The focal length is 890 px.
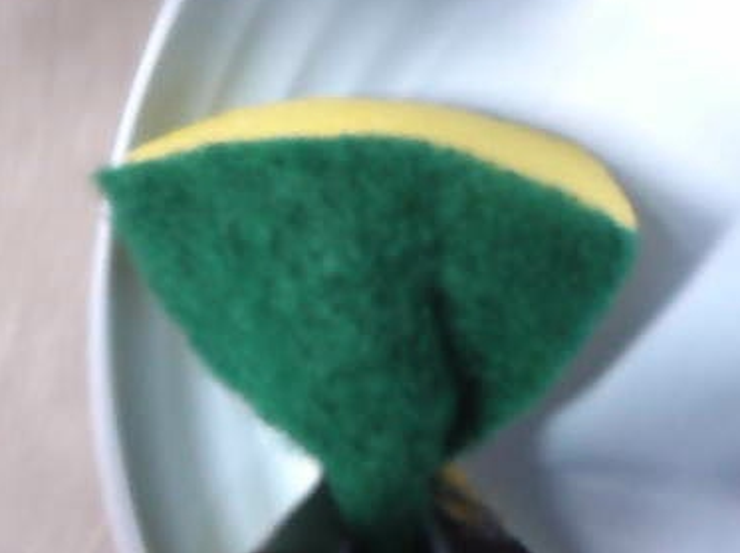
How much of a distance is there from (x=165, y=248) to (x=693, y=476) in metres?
0.11

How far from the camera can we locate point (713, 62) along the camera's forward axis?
165mm

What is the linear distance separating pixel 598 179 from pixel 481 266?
45 mm

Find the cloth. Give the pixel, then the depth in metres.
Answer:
[373,284], 0.123 metres

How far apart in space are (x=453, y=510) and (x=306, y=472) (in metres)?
0.10

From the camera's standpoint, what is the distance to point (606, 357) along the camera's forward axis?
17.1 centimetres

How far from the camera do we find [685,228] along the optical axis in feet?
0.55

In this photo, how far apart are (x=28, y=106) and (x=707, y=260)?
0.19 meters

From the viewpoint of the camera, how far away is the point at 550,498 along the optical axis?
0.17m

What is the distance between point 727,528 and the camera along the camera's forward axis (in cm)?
16.5

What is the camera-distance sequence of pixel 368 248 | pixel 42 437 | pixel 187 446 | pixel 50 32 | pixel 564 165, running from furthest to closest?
1. pixel 50 32
2. pixel 42 437
3. pixel 187 446
4. pixel 564 165
5. pixel 368 248

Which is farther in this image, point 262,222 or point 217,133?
point 217,133

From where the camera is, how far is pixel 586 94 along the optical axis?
6.80 inches

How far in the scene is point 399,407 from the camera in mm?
117

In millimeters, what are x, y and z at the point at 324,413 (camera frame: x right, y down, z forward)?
(-6, 18, 118)

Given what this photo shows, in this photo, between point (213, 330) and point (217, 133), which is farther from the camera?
point (217, 133)

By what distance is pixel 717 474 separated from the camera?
16.6 cm

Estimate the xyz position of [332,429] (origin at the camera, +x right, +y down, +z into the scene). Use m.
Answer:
(-0.005, 0.020, 0.117)
